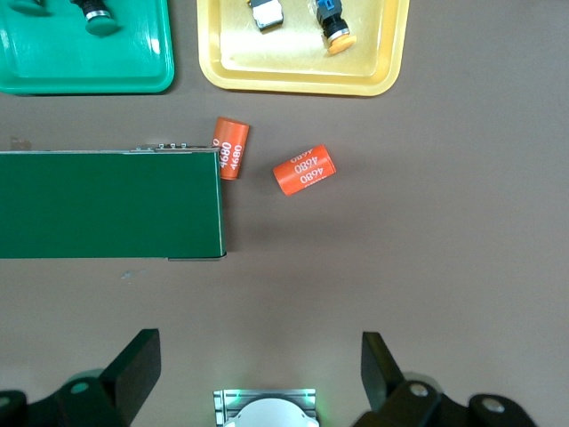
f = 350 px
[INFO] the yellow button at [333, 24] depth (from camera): 16.9 inches
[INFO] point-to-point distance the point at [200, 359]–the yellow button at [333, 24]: 23.3 inches
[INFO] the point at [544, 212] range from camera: 21.5 inches
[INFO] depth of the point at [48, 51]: 18.3 inches
